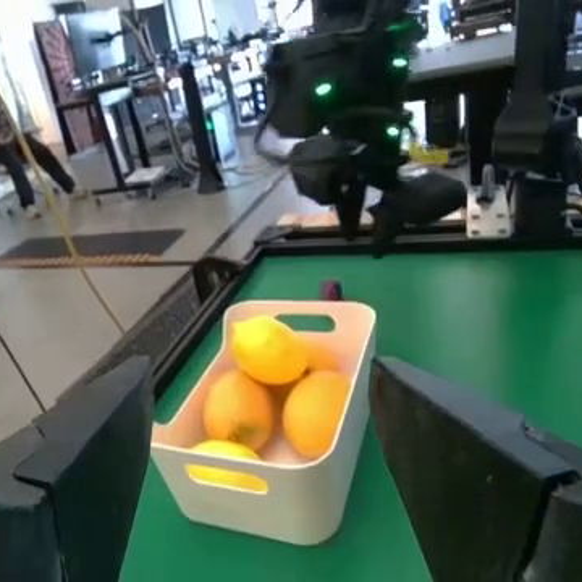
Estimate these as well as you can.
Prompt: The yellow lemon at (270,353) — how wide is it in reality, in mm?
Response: 59 mm

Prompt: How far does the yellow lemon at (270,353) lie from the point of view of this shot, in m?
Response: 0.411 m

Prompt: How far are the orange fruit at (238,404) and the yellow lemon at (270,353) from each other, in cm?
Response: 4.8 cm

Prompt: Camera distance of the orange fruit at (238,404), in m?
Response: 0.409 m

